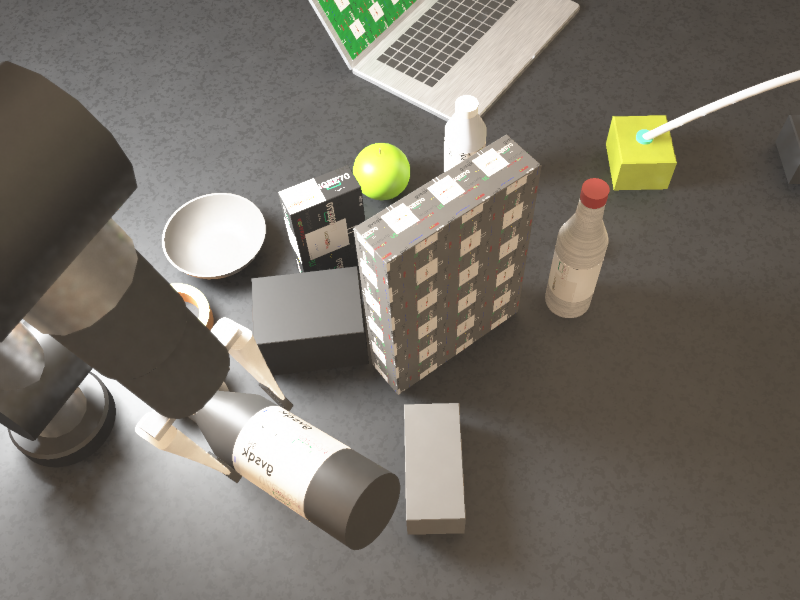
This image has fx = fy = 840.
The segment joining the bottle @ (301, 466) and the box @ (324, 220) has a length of 19 inches.
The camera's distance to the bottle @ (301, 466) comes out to 24 inches.
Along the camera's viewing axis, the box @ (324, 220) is 41 inches out.
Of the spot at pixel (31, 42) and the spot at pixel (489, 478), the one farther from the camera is the spot at pixel (31, 42).
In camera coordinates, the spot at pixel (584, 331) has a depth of 43 inches.
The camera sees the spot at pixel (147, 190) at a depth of 49 inches.
